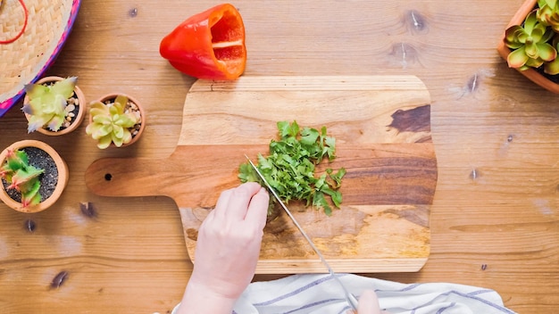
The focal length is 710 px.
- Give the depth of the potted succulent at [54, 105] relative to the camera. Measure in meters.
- 0.817 meters.
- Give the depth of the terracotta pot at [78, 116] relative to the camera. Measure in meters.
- 0.864 meters.
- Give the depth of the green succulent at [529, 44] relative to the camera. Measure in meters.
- 0.851 meters.
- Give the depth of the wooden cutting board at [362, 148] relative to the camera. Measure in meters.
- 0.888 meters.
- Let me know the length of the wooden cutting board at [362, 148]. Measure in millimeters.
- Looks like 427 millimeters.
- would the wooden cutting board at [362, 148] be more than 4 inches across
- Yes.
